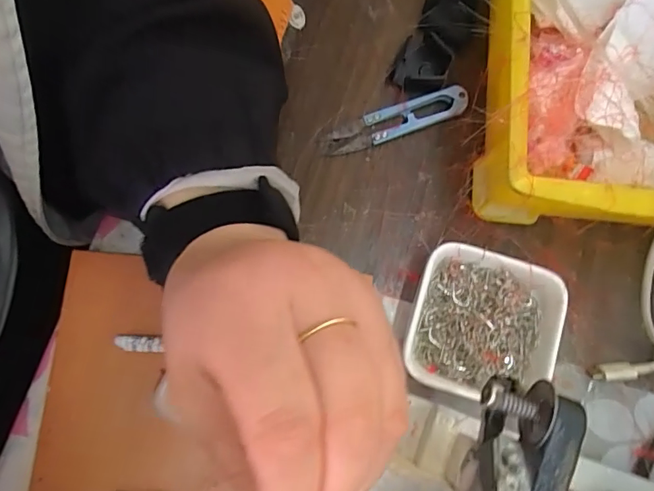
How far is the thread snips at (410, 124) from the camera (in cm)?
32.3
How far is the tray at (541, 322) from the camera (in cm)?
28.6
